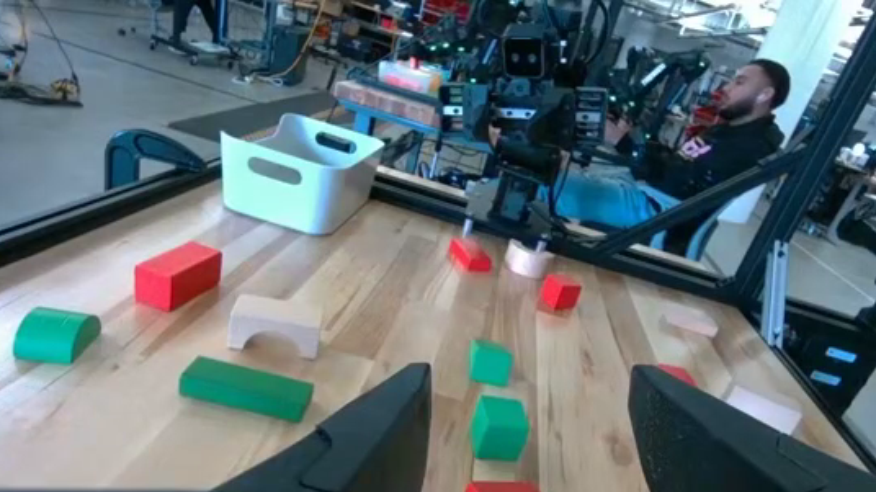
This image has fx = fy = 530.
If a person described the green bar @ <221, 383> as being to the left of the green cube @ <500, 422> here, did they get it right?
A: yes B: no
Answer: A
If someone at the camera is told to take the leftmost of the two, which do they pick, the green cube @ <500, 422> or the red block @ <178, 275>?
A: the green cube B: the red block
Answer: B
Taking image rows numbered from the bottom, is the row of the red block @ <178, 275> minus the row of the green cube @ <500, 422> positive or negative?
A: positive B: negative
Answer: A
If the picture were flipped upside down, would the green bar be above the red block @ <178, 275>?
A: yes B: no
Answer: A
